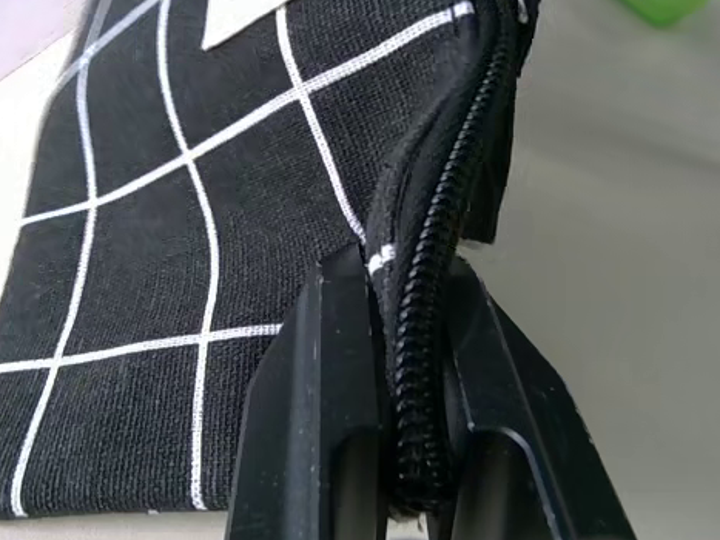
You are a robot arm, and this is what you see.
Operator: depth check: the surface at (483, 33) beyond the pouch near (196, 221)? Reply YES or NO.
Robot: NO
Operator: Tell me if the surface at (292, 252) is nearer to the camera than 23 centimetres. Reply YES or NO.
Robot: YES
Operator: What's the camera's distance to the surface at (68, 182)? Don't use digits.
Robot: seventeen centimetres
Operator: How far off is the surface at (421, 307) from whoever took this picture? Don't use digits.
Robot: seven centimetres
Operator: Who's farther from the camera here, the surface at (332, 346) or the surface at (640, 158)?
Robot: the surface at (640, 158)
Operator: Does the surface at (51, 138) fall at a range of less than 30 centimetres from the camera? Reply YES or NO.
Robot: YES
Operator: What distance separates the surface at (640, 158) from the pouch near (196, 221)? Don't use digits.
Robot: twelve centimetres
